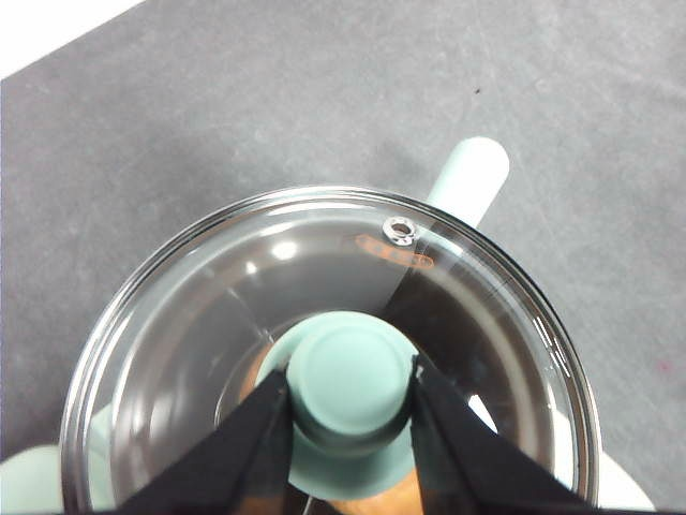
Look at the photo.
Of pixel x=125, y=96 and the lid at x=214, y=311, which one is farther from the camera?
Pixel x=125, y=96.
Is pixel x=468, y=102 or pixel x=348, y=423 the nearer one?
Pixel x=348, y=423.
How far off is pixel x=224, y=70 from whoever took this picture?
About 42.2 centimetres.
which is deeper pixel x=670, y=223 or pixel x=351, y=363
Pixel x=670, y=223.
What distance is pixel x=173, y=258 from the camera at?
About 16.7 centimetres.
